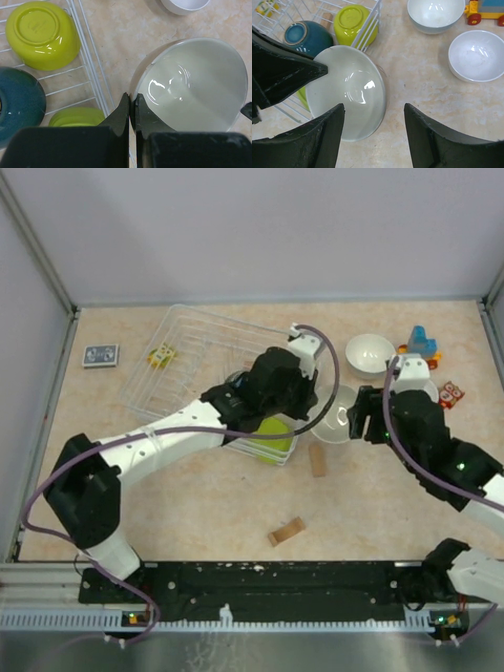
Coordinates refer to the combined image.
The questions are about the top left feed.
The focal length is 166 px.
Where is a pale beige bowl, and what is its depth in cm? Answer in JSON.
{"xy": [194, 87], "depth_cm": 18.9}
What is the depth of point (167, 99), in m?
0.196
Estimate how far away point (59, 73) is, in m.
0.297
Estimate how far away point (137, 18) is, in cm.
35.0
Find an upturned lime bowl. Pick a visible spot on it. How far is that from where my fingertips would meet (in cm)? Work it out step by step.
Where the fingertips would meet: pixel (134, 98), depth ≈ 14.9 cm
Upturned lime bowl: pixel (42, 34), depth ≈ 23.7 cm
Forward = object depth - fingertip depth = 23.7 - 14.9 = 8.8 cm
Right of the fingertips ≈ -13.3 cm
Down from the fingertips ≈ -8.0 cm
Total distance = √(forward² + right² + down²) = √(8.8² + (-13.3)² + (-8.0)²) = 17.8 cm
